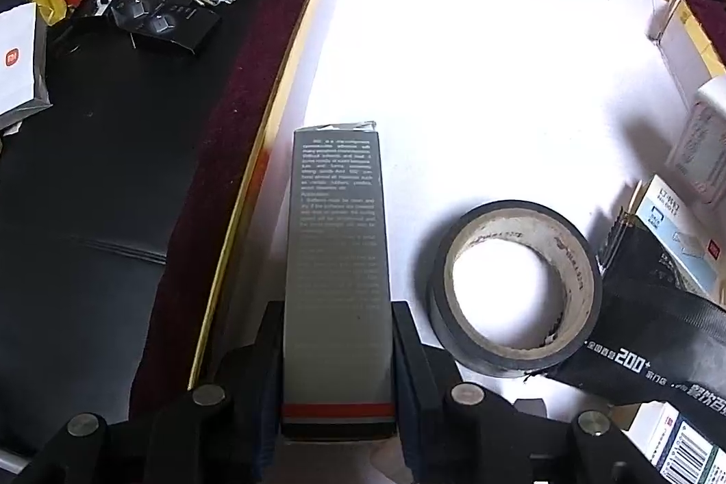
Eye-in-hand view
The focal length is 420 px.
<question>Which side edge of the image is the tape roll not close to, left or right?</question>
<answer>left</answer>
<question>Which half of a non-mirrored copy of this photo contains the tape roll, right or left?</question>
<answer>right</answer>
